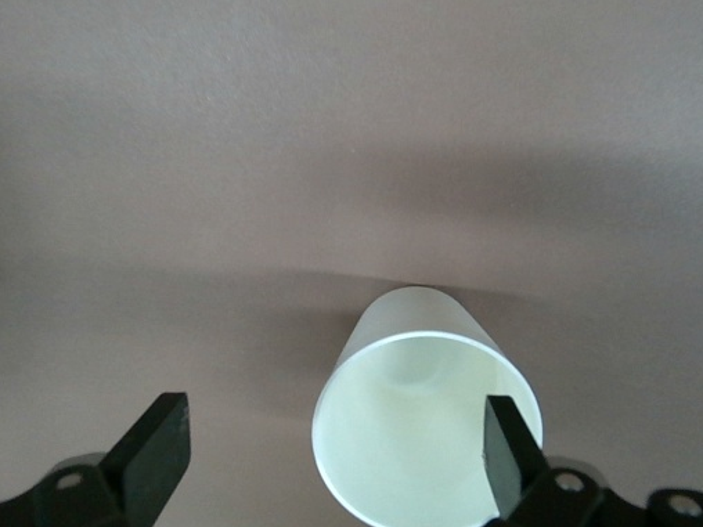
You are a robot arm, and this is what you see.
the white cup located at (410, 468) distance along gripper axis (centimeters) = 3.9
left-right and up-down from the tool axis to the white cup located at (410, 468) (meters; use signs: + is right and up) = (0.026, -0.035)
